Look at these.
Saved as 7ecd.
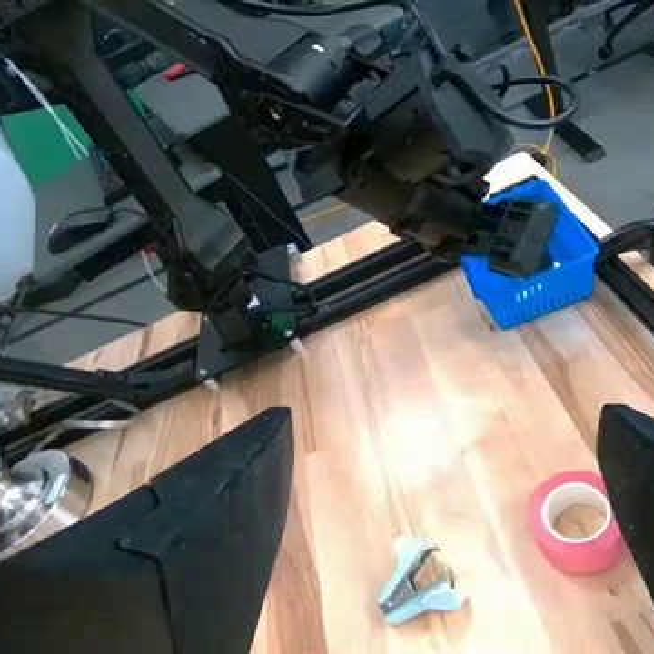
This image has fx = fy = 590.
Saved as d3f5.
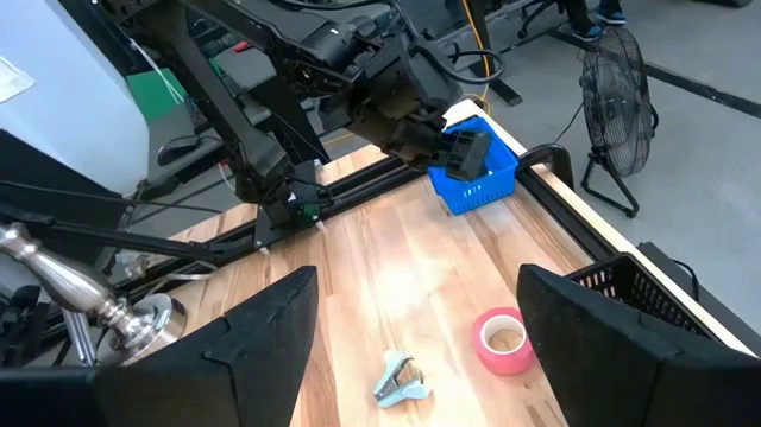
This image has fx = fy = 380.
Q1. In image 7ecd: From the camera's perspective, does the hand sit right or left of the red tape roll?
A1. Left

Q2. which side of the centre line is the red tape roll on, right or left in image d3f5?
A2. Right

